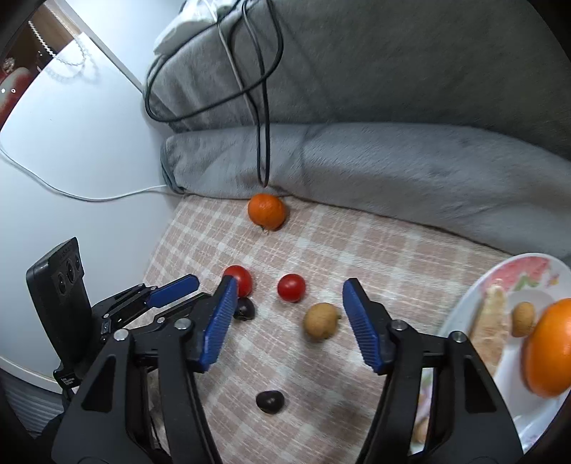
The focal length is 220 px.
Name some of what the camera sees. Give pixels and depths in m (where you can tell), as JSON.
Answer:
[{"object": "floral plate", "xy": [460, 314], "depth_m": 0.099}, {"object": "small brown fruit", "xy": [523, 319]}, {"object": "small tomato", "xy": [291, 287], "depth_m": 0.178}]

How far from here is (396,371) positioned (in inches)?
2.04

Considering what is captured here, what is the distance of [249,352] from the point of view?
7.22 inches

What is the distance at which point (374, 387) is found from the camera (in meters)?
0.12

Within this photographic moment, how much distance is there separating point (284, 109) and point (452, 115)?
160 mm

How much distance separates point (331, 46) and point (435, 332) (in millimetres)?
227

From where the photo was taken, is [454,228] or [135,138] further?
[135,138]

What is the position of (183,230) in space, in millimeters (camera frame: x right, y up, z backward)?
(-165, -8, -323)

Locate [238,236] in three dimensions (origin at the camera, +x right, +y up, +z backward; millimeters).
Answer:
(-59, -14, -260)

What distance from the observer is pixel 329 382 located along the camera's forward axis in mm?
142

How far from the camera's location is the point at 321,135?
17.9cm

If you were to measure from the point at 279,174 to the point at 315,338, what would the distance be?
0.16 metres

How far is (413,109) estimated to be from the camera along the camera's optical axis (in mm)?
133

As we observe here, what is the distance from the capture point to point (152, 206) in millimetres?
351

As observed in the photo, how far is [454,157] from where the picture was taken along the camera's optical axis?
4.58 inches

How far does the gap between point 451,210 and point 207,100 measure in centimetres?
29.2

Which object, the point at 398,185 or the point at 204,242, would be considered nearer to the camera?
the point at 398,185

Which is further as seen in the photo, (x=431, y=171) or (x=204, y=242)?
(x=204, y=242)
